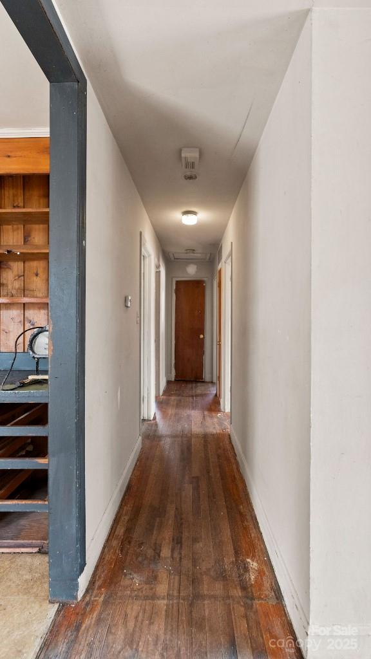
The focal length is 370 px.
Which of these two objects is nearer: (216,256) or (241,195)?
(241,195)

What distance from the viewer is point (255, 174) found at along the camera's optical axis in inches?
98.8

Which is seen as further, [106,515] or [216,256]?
[216,256]

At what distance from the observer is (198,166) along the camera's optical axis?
2734mm

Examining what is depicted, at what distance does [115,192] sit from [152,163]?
0.51 meters

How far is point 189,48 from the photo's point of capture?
1555 millimetres

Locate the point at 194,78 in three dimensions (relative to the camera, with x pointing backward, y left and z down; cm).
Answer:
(-175, -4, -119)

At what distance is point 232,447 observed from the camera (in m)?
3.53

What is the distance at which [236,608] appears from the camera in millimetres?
1561

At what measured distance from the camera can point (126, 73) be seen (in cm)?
171

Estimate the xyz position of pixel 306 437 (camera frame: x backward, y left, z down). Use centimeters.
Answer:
(-137, -45, 40)

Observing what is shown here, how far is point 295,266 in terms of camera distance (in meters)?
1.52

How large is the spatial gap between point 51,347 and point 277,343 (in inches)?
41.7

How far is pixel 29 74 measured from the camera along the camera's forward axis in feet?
5.64

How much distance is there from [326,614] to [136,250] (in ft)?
8.77

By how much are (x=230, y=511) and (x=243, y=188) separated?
244 cm

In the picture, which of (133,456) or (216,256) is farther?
(216,256)

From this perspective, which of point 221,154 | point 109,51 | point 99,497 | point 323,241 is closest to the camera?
point 323,241

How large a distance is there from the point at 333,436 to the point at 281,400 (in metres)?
0.43

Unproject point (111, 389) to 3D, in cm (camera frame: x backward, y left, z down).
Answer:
(-227, 45, 36)

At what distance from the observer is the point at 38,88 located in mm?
1819

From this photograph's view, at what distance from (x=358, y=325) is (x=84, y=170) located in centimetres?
133

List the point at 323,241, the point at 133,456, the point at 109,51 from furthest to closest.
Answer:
the point at 133,456, the point at 109,51, the point at 323,241
